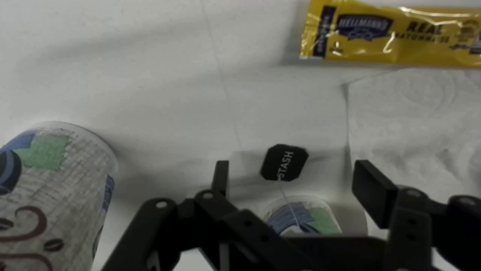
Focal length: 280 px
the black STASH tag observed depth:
19.2 cm
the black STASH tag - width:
2.9 cm
